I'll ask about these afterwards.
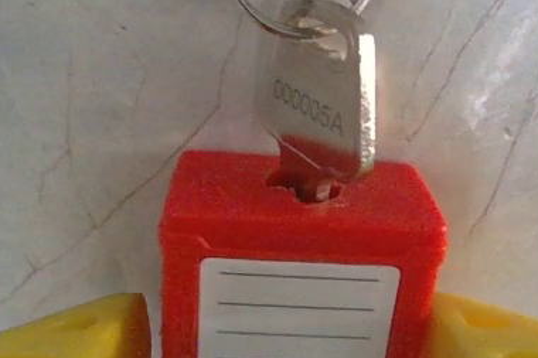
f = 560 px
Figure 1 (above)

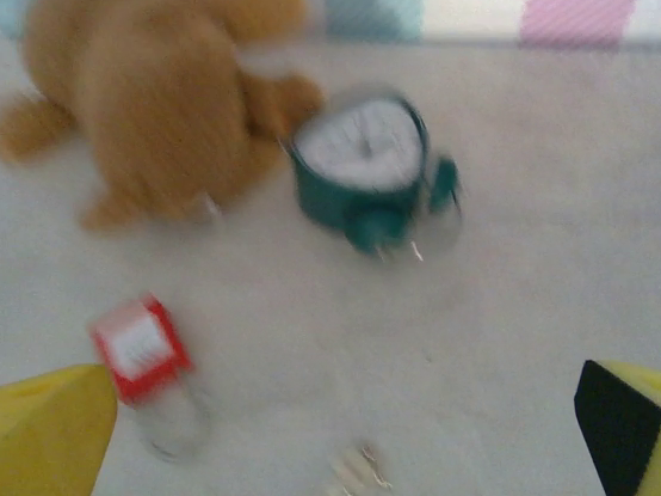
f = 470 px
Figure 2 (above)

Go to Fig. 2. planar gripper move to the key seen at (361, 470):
Right by 9 mm and down by 144 mm.
